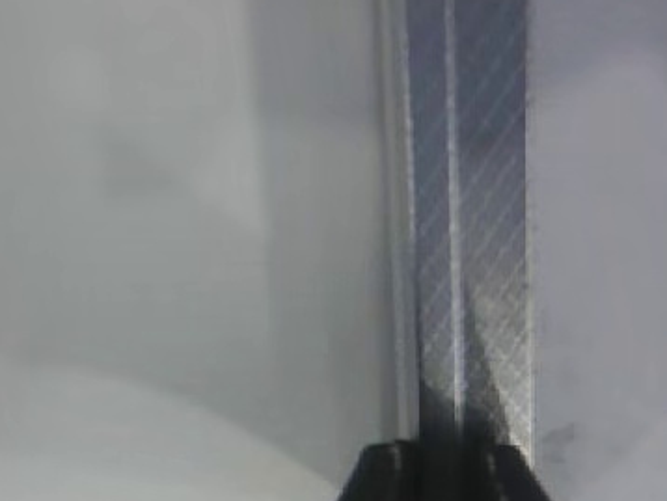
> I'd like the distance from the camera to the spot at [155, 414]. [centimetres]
13.0 centimetres
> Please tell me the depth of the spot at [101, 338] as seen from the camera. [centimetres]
12.6 centimetres
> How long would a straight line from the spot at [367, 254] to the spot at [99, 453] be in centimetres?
4.6 centimetres
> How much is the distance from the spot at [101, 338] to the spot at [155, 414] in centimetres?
1.3 centimetres
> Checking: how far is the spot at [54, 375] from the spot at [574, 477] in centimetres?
7.8 centimetres
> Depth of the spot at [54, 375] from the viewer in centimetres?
12.7 centimetres
